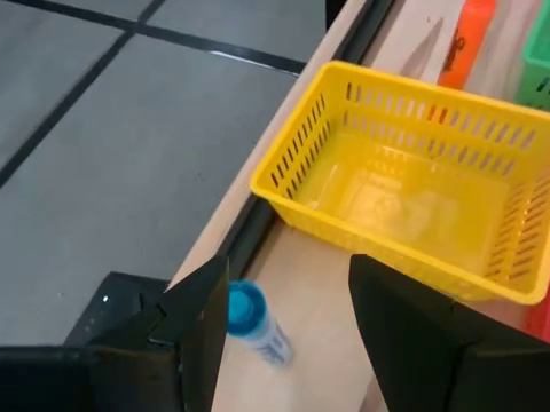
> Would the hand remain short of the yellow bin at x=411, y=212 following a 60 mm forward move along its axis? True or false?
true
> What's the planar correction from the current tool axis to the blue-capped marker?
left by 11 mm, down by 22 mm
> Would you need to slide right to line up with the yellow bin? True or false?
true
> How far ahead, along the approach direction, is the blue-capped marker from the gripper fingers?
6 mm
